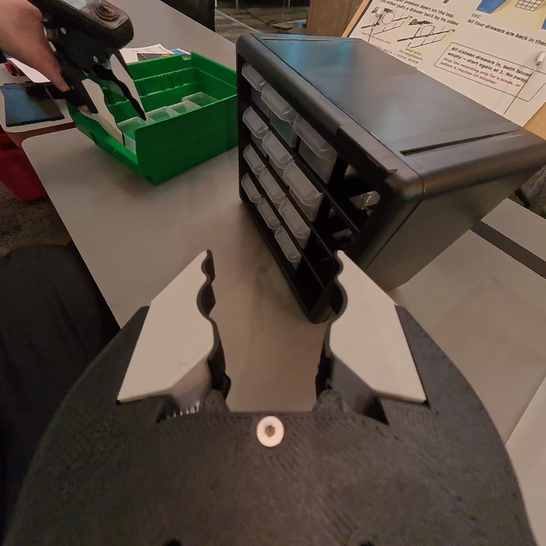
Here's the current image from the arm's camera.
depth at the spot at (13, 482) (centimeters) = 20
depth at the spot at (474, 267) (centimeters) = 39
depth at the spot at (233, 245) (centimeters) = 36
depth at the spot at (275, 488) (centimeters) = 4
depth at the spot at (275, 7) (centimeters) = 401
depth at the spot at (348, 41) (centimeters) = 26
